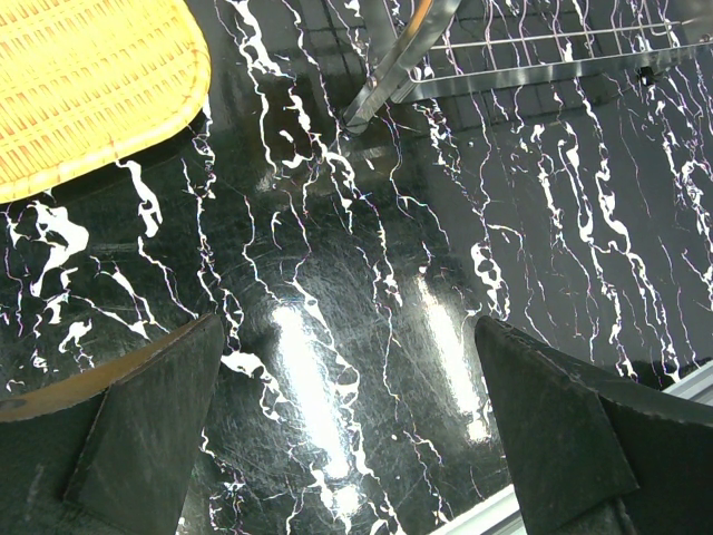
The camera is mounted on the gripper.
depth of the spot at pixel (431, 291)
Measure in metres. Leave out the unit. 0.358
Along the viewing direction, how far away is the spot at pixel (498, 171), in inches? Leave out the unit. 15.6
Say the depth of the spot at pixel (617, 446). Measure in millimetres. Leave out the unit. 71
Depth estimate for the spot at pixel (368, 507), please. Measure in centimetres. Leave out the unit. 31.9
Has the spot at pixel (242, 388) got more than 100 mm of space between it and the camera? yep
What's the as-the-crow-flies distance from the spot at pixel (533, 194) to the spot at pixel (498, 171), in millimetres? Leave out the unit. 43
